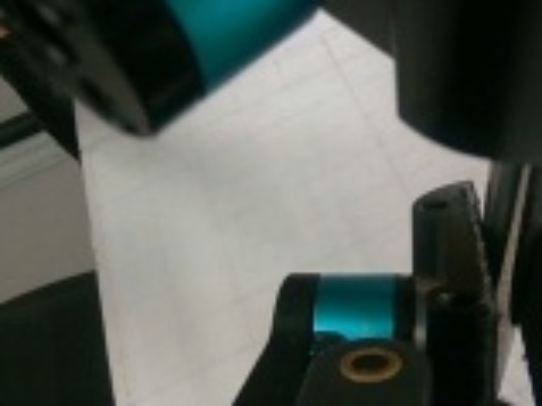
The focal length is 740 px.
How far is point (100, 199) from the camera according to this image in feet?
1.108

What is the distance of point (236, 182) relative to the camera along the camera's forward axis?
31.3cm

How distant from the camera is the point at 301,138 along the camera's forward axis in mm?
315

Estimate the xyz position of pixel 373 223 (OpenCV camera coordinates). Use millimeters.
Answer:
(38, 8, 272)

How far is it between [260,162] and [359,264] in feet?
0.244

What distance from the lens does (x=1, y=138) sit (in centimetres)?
155.3

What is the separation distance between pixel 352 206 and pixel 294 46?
108 millimetres

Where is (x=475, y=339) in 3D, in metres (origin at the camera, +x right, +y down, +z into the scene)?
(0.022, 0.015, 0.077)

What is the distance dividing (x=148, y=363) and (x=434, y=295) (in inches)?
8.14

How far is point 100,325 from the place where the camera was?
1.302 feet

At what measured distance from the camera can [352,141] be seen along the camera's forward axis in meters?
0.302

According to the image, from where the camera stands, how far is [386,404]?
0.064m

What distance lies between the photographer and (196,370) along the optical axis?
26.3 cm

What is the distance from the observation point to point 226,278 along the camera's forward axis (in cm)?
28.3

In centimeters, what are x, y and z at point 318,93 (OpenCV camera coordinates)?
(2.2, -4.8, 32.9)
